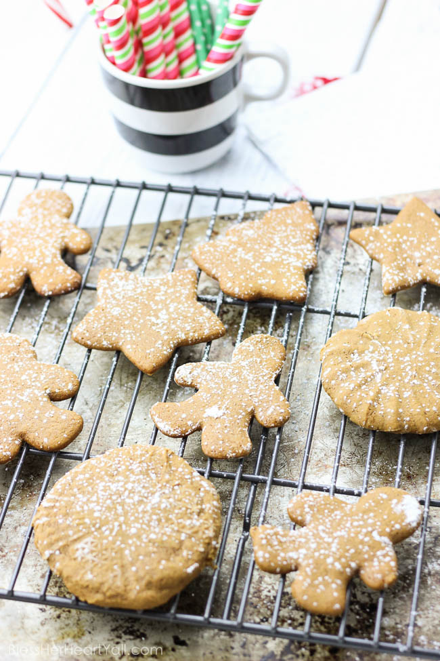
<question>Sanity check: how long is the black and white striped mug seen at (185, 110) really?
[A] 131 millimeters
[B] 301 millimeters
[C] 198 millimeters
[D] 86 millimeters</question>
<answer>[D] 86 millimeters</answer>
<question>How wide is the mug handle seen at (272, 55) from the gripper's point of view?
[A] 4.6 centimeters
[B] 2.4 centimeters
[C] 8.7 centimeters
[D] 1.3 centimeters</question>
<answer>[B] 2.4 centimeters</answer>
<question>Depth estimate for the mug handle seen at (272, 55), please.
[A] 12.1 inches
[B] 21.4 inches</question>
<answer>[B] 21.4 inches</answer>
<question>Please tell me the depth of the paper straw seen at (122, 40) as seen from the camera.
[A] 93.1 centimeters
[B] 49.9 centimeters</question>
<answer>[B] 49.9 centimeters</answer>
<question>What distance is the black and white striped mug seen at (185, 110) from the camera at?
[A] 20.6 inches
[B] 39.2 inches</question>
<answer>[A] 20.6 inches</answer>
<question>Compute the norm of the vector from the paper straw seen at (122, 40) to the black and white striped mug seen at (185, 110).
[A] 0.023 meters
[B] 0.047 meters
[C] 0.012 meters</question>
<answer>[B] 0.047 meters</answer>
